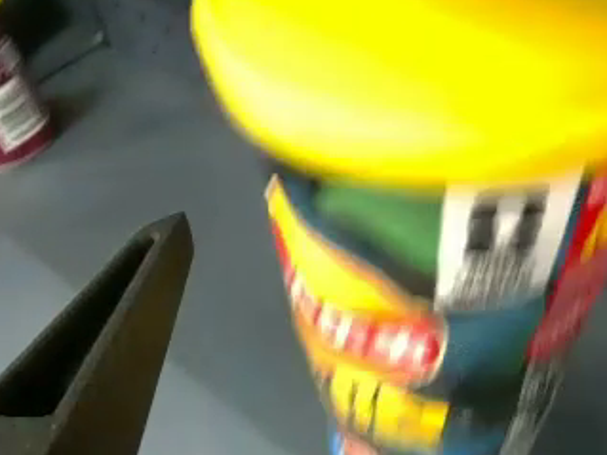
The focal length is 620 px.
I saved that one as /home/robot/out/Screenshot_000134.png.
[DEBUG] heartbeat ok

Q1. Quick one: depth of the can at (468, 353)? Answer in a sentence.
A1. The depth of the can at (468, 353) is 93 mm.

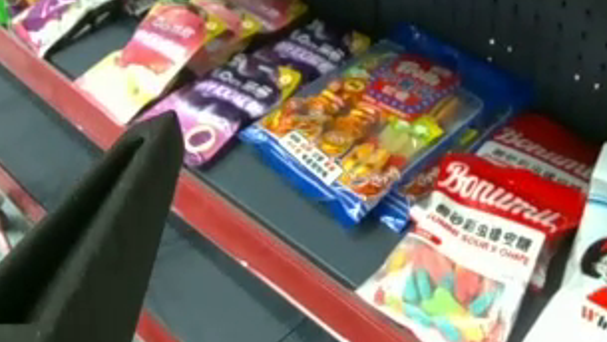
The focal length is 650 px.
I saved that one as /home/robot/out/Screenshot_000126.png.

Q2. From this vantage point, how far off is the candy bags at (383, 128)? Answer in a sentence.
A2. The depth at the candy bags at (383, 128) is 609 mm.

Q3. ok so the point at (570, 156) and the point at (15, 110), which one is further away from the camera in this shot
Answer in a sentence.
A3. Between the point at (570, 156) and the point at (15, 110), the greater distance from the camera belongs to the point at (15, 110).

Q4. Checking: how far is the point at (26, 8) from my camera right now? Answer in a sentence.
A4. The camera's distance to the point at (26, 8) comes out to 893 mm.

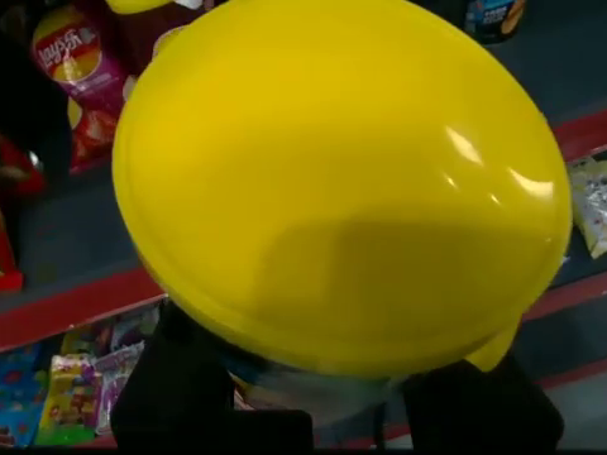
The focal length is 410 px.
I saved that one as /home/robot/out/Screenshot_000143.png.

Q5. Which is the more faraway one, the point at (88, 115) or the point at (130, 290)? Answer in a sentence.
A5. As for the point at (88, 115) and the point at (130, 290), the farther away is the point at (88, 115).

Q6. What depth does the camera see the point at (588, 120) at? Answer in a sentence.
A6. The estimated depth of the point at (588, 120) from the camera is 362 mm.

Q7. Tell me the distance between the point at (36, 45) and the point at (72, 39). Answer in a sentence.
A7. The straight-line distance between the point at (36, 45) and the point at (72, 39) is 44 mm.

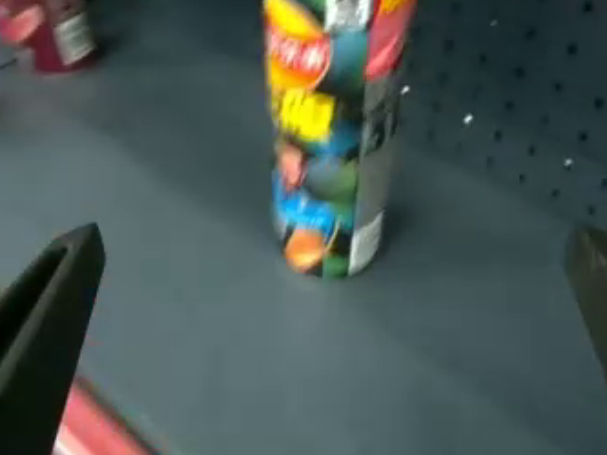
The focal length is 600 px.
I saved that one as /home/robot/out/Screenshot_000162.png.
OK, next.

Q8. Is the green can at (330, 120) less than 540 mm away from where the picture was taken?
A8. yes

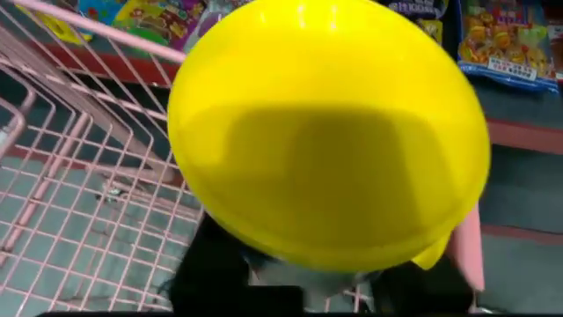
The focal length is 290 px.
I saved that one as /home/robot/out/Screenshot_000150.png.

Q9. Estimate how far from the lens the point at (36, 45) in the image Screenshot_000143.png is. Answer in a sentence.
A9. The point at (36, 45) in the image Screenshot_000143.png appears at a camera distance of 421 mm.

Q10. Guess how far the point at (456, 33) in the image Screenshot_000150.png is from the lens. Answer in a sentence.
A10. The distance from the camera to the point at (456, 33) in the image Screenshot_000150.png is 464 mm.

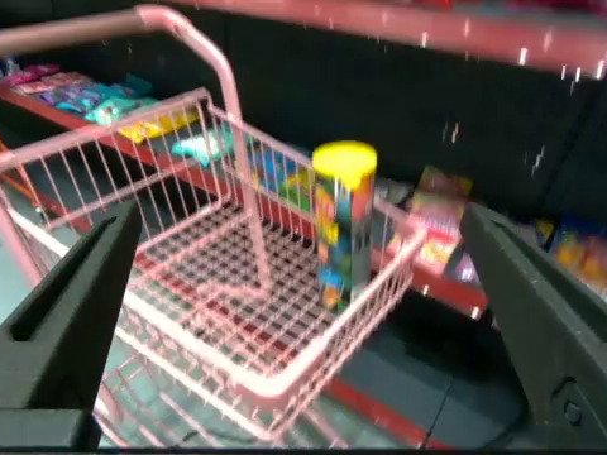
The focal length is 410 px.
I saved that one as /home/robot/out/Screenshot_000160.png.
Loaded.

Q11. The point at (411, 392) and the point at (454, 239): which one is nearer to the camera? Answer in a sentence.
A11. Between the point at (411, 392) and the point at (454, 239), the one that comes first in depth is the point at (454, 239).

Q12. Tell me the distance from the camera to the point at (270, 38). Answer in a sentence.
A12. The camera's distance to the point at (270, 38) comes out to 1010 mm.

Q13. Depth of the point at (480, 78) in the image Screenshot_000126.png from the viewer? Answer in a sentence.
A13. The camera is separated from the point at (480, 78) in the image Screenshot_000126.png by 649 mm.

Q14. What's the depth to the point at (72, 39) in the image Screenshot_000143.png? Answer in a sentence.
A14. The z-distance from the camera to the point at (72, 39) in the image Screenshot_000143.png is 416 mm.

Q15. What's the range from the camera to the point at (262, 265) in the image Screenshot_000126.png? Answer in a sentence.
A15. Along the camera's viewing axis, the point at (262, 265) in the image Screenshot_000126.png is 589 mm out.

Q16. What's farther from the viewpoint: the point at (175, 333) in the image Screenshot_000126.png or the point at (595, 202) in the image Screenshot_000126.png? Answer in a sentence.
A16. Out of the point at (175, 333) in the image Screenshot_000126.png and the point at (595, 202) in the image Screenshot_000126.png, the one further from the camera is the point at (175, 333) in the image Screenshot_000126.png.

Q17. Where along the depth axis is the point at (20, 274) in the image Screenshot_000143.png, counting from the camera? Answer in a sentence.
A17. From the lens, the point at (20, 274) in the image Screenshot_000143.png is about 387 mm away.

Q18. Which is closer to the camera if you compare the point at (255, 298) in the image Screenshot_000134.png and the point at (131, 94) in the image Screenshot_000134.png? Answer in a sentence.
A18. Out of the point at (255, 298) in the image Screenshot_000134.png and the point at (131, 94) in the image Screenshot_000134.png, closest to the camera is the point at (255, 298) in the image Screenshot_000134.png.

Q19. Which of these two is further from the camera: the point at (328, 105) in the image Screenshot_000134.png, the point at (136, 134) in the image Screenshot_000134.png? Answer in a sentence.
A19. Of the pair the point at (328, 105) in the image Screenshot_000134.png and the point at (136, 134) in the image Screenshot_000134.png, the one farther out is the point at (136, 134) in the image Screenshot_000134.png.

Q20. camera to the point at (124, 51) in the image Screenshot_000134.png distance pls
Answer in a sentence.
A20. Along the camera's viewing axis, the point at (124, 51) in the image Screenshot_000134.png is 441 mm out.

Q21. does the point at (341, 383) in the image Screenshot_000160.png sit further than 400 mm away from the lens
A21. yes

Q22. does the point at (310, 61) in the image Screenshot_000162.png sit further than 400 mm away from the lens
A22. no

